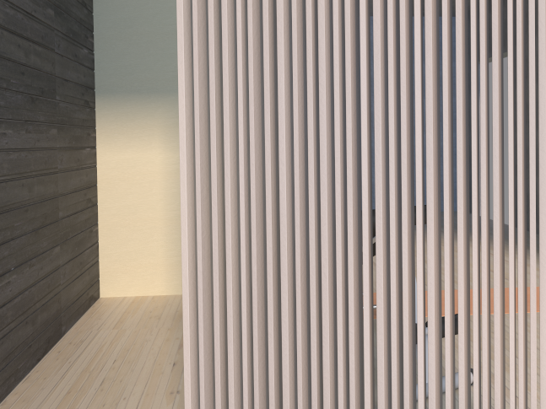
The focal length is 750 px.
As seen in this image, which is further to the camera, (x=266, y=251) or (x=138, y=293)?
(x=138, y=293)

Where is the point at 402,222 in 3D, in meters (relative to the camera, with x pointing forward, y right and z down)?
(1.62, 0.28, 0.04)

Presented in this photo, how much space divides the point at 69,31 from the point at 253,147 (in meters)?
3.09

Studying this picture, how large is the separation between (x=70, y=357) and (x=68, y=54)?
5.56ft

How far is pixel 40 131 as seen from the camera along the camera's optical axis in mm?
3731

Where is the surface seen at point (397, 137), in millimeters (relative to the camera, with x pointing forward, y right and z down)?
(1633, 276, -147)

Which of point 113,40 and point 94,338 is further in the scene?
point 113,40

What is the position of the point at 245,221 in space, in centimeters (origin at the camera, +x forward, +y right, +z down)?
(161, -6, 4)

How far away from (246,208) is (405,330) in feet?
1.44

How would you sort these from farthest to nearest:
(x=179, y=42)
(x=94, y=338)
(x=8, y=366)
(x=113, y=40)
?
(x=113, y=40) > (x=94, y=338) > (x=8, y=366) > (x=179, y=42)

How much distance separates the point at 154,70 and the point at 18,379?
2.37m

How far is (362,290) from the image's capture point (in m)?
1.68

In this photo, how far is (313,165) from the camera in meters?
1.60

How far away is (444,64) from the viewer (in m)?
1.60

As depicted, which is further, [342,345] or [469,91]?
[469,91]

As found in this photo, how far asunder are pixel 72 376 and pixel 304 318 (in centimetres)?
211

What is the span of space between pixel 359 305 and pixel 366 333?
0.06 m

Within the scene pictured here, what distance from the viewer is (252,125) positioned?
5.22 ft

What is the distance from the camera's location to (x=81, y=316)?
4.60 meters

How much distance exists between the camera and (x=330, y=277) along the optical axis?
64.3 inches

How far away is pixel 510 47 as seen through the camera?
160cm

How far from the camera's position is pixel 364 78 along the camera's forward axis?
5.22 ft

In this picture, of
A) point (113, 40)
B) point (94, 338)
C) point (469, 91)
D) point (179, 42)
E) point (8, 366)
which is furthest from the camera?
point (469, 91)
